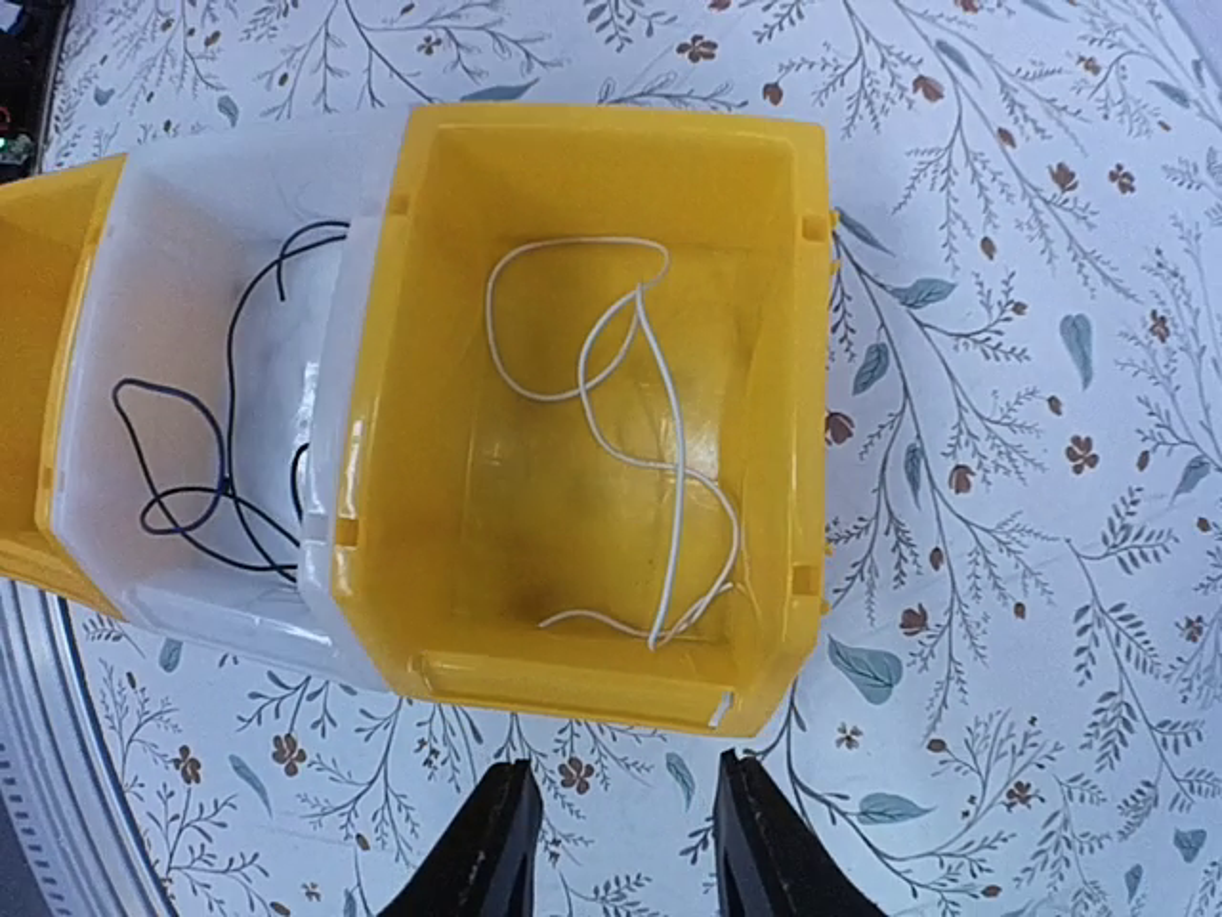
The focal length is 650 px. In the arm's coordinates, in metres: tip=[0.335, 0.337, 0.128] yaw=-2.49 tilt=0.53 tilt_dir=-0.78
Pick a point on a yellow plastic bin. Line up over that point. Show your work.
Yellow plastic bin: pixel (485, 520)
Where the gripper would land: (646, 656)
Offset right in the picture ≈ -0.058 m
Offset up in the picture ≈ 0.041 m
Picture right, in the arm's axes = (cos(yaw), sin(yaw)) = (cos(-2.49), sin(-2.49)) = (-0.795, -0.606)
Picture up, in the arm's axes = (-sin(yaw), cos(yaw)) = (0.606, -0.795)
Move = offset right × picture right + offset up × picture up = -0.058 × (-0.795, -0.606) + 0.041 × (0.606, -0.795) = (0.071, 0.003) m
Goal = tip + move = (0.335, 0.337) + (0.071, 0.003) = (0.406, 0.340) m
Length of the move = √(0.071² + 0.003²) = 0.071 m
Lined up to begin with (within 0.02 m)? 0.071 ≥ 0.02, so no
